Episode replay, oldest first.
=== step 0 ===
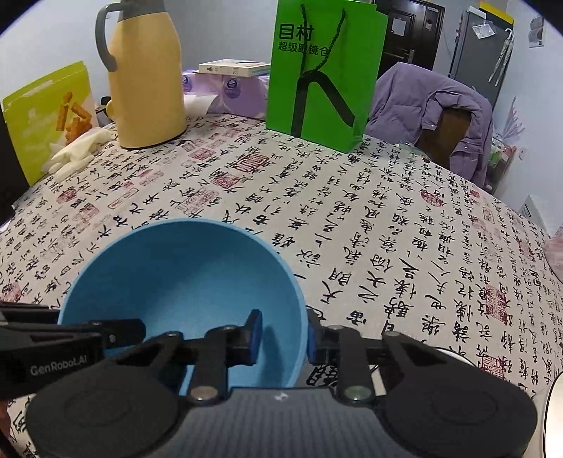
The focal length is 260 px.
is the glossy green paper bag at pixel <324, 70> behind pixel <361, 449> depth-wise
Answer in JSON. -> {"result": true}
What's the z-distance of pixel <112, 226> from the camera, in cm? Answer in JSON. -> {"result_cm": 27}
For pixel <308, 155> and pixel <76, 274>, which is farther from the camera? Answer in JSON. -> {"result": "pixel <308, 155>"}
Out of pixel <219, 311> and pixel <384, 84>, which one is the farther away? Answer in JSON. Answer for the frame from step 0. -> {"result": "pixel <384, 84>"}
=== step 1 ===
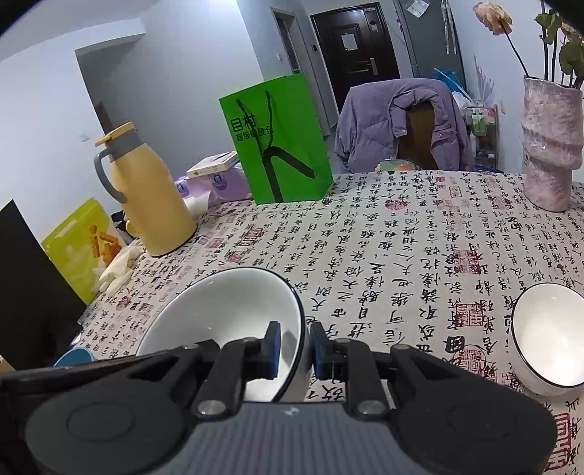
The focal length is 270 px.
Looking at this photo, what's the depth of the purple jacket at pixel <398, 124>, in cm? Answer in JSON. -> {"result_cm": 96}
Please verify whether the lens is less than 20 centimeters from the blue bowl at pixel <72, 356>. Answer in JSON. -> {"result": false}
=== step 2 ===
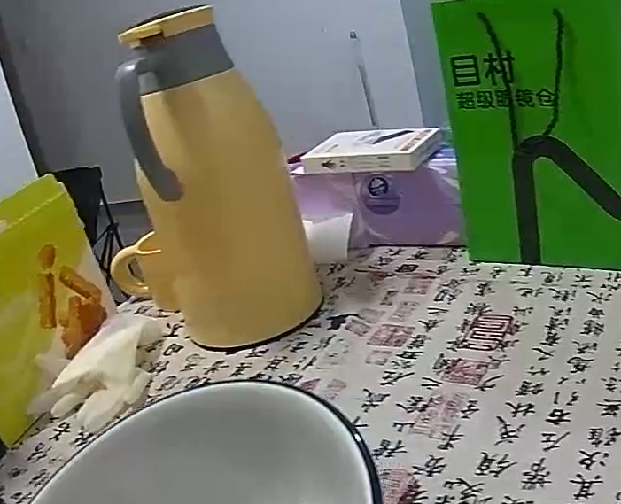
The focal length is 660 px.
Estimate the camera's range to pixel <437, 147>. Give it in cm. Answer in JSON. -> {"result_cm": 75}
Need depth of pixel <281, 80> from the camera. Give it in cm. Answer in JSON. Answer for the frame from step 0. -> {"result_cm": 40}
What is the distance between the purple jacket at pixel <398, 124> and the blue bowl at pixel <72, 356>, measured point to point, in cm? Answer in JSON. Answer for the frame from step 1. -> {"result_cm": 125}
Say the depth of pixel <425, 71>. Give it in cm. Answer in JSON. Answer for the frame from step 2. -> {"result_cm": 298}
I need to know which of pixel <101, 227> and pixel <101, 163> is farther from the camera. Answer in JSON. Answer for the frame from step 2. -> {"result": "pixel <101, 163>"}
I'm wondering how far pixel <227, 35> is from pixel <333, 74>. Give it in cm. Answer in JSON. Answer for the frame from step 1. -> {"result_cm": 243}
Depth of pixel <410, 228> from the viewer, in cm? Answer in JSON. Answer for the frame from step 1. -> {"result_cm": 41}
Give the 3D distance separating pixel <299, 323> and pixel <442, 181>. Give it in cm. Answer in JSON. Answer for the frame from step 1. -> {"result_cm": 54}
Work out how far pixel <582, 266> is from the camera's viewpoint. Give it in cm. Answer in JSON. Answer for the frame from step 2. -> {"result_cm": 62}
